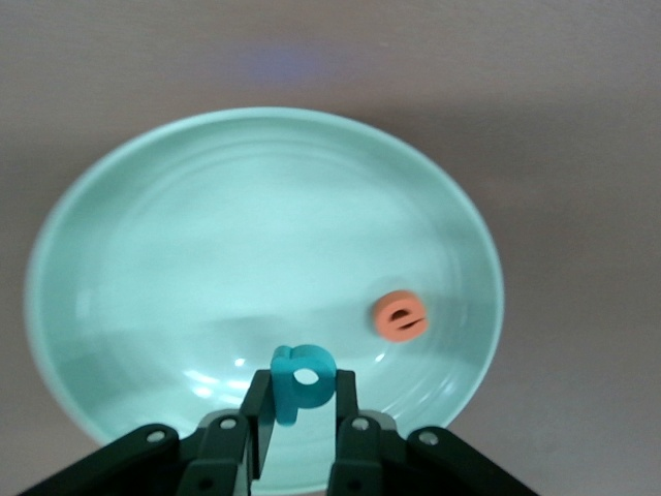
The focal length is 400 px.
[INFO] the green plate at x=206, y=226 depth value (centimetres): 17
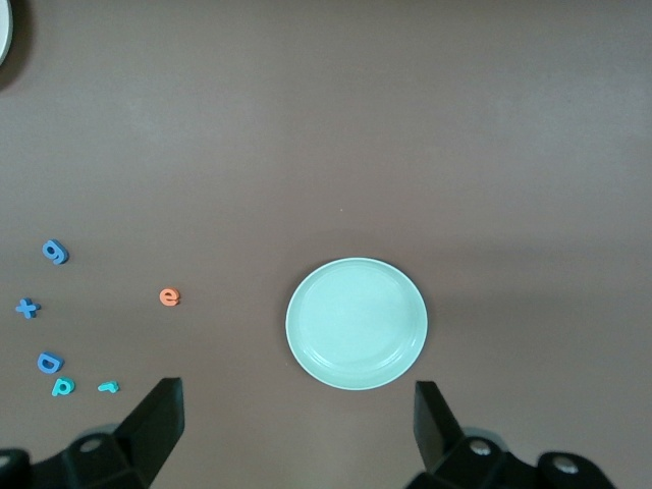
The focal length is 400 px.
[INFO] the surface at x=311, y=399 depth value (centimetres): 60
